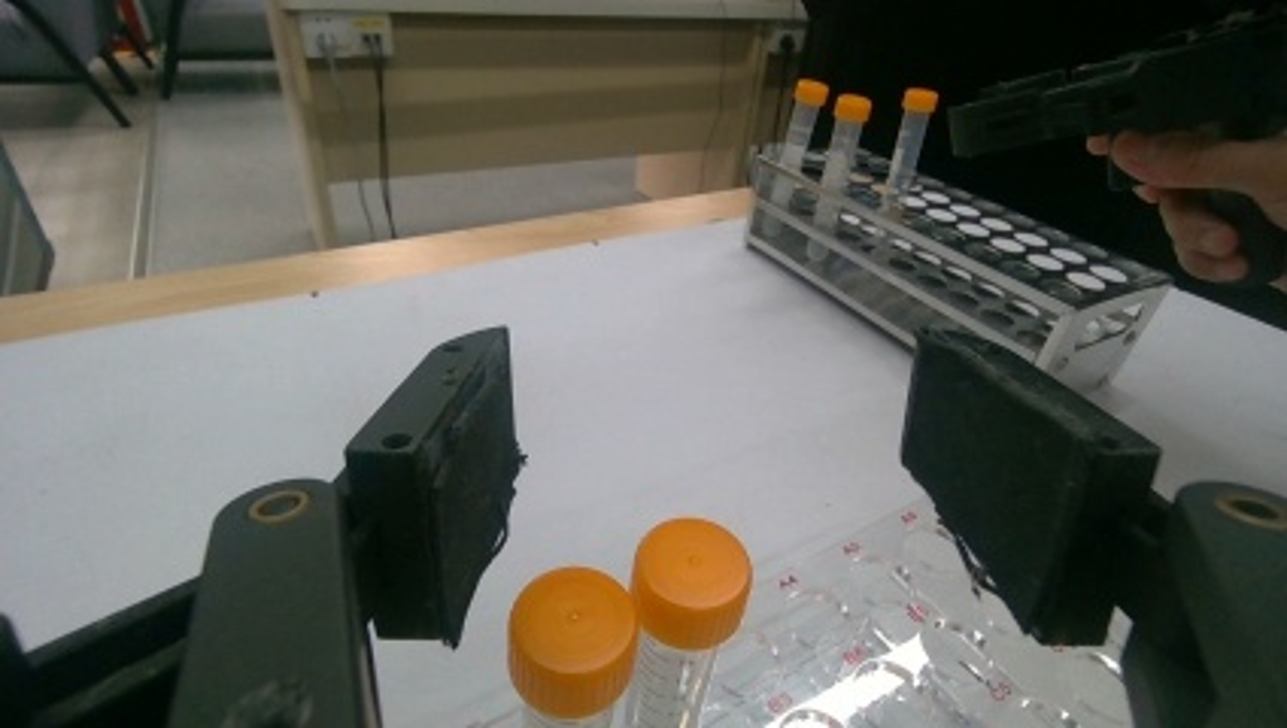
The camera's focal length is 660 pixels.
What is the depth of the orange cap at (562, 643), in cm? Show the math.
Physical size ~ 1.9 cm
Edge pixels: (511, 643), (635, 643)
Size in the image = 635 - 511 = 124 px
Distance from the camera = focal length * physical size / size in the image = 660 * 1.9 / 124 = 10.1 cm
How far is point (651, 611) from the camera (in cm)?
11.6
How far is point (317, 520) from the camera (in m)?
0.063
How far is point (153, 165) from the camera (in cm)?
239.5
